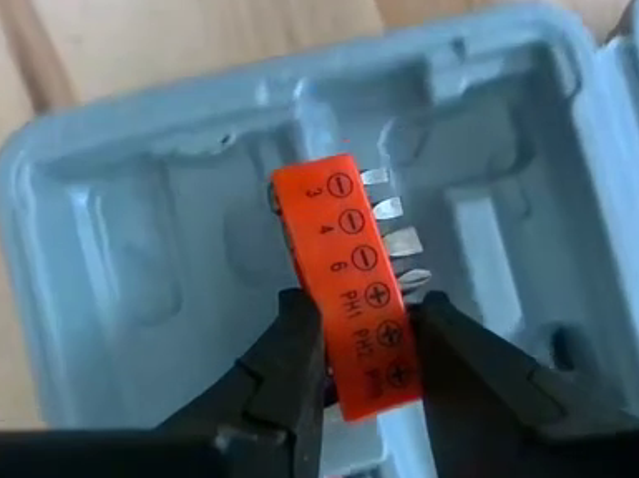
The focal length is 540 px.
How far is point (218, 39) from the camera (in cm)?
13.2
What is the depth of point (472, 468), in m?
0.074
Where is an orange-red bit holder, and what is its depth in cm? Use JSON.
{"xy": [317, 188], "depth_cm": 10.1}
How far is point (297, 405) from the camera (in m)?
0.063
